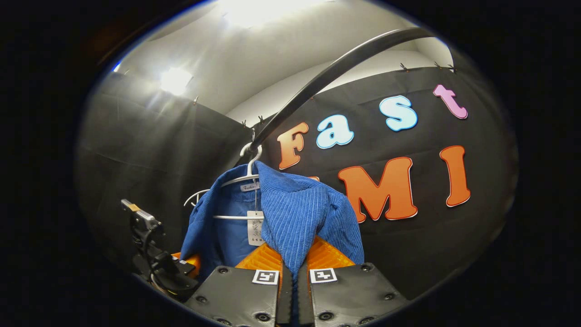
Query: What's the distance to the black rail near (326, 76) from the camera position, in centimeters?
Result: The camera is 12.8 cm from the black rail near (326, 76).
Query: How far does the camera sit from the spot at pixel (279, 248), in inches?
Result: The spot at pixel (279, 248) sits about 3.6 in away.
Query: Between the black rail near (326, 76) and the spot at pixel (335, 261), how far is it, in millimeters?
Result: Estimated: 193 mm.
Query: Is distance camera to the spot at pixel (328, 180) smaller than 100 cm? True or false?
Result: True.
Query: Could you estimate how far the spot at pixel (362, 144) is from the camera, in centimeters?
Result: Depth: 59.8 cm.
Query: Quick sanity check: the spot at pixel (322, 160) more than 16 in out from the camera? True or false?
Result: True.
